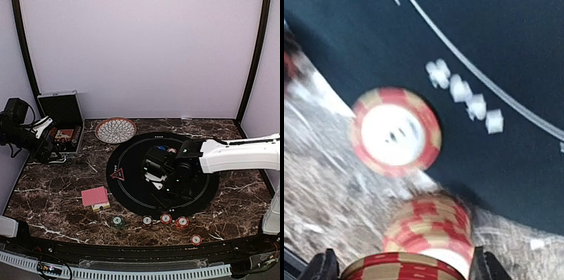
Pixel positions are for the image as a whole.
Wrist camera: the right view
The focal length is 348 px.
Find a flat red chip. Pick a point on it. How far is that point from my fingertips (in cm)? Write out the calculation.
Where the fingertips would meet: at (404, 268), depth ≈ 9.4 cm
Flat red chip: at (395, 131), depth ≈ 15.0 cm
Ahead = object depth - fingertip depth = 15.0 - 9.4 = 5.6 cm
Right of the fingertips ≈ -0.3 cm
Down from the fingertips ≈ -3.5 cm
Straight-line distance = sqrt(ahead^2 + right^2 + down^2) = sqrt(5.6^2 + (-0.3)^2 + (-3.5)^2) = 6.6 cm
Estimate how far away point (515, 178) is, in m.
0.155
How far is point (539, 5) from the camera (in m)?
0.133
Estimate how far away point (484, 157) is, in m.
0.153
